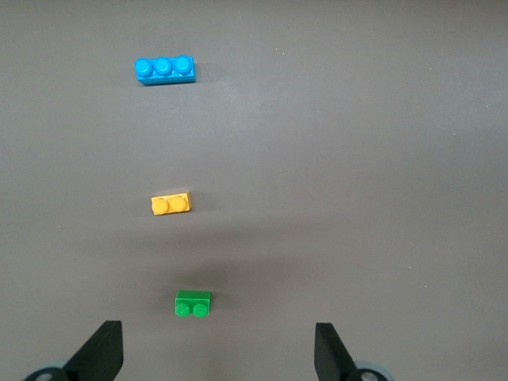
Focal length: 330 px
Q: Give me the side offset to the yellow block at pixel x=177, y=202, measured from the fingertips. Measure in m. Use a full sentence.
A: The lateral offset of the yellow block at pixel x=177, y=202 from the gripper fingertips is 0.100 m left.
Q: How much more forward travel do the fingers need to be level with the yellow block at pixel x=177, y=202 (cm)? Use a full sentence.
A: Looking down the gripper's axis, the fingertips are behind the yellow block at pixel x=177, y=202 by 40.2 cm.
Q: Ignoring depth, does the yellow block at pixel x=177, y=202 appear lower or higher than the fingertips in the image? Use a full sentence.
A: The yellow block at pixel x=177, y=202 is higher in the image.
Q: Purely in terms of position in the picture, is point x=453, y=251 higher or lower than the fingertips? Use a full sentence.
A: Point x=453, y=251 is higher in the picture.
